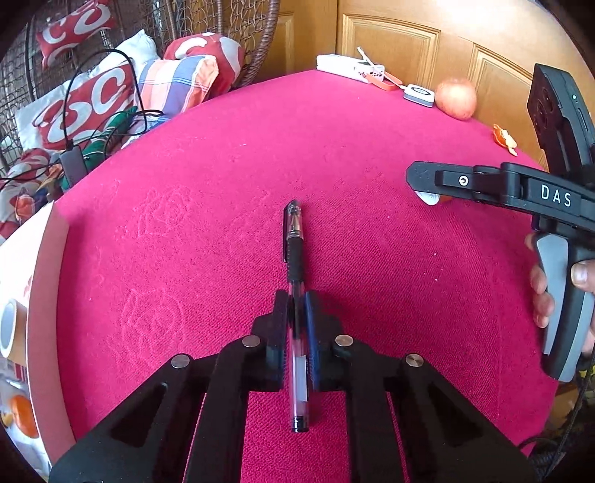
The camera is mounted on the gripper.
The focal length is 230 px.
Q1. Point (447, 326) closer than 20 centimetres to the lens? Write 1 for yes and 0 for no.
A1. 1

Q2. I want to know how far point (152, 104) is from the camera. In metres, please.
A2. 0.36 metres

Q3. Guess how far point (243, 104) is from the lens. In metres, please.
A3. 0.30 metres

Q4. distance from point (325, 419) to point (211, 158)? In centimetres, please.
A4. 24 centimetres

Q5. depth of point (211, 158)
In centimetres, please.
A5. 21 centimetres

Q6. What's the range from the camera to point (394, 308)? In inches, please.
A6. 5 inches

